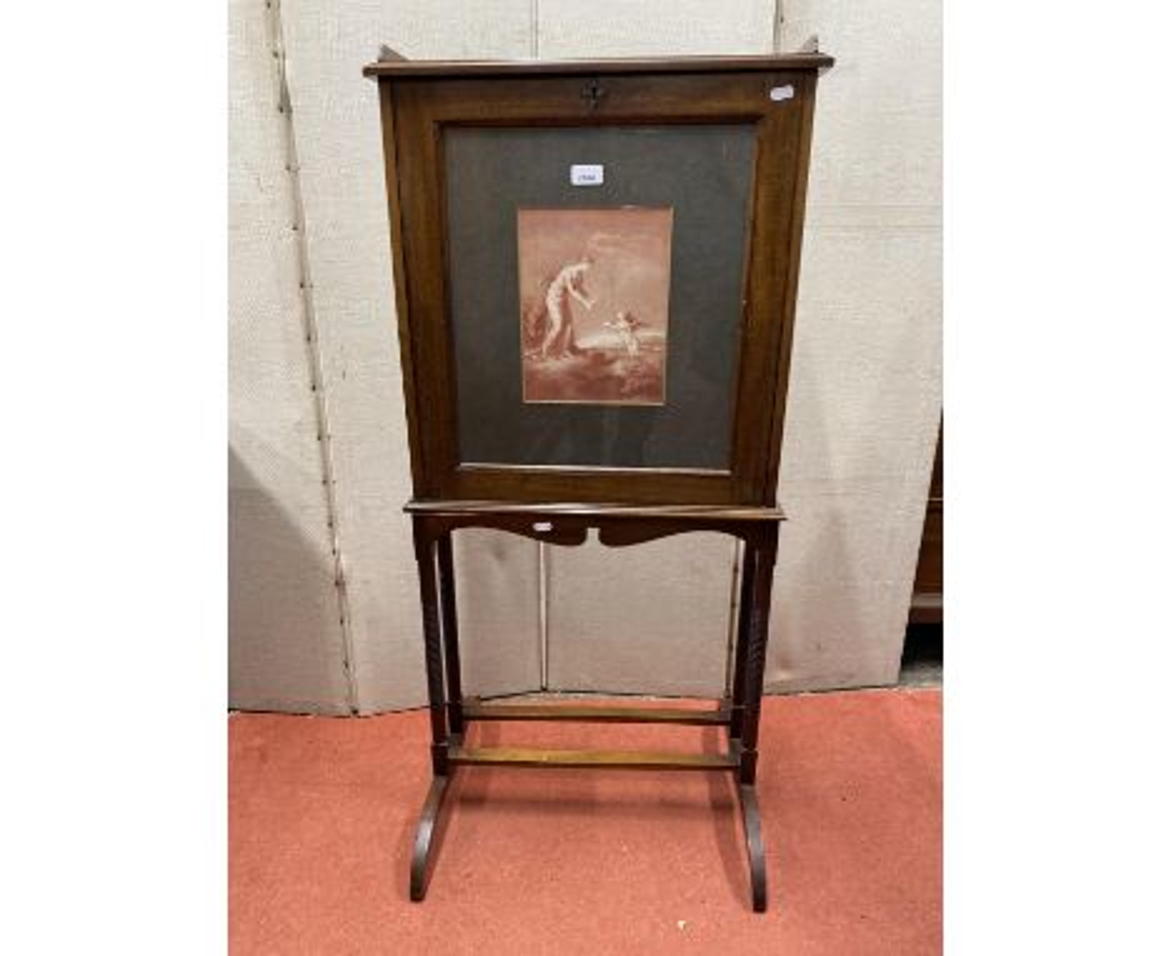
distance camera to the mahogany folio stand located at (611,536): 4.5 ft
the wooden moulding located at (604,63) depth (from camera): 3.8 ft
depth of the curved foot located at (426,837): 5.1 ft
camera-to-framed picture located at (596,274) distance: 4.2 ft
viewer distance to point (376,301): 5.4 ft
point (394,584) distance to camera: 6.0 ft
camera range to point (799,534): 6.1 ft
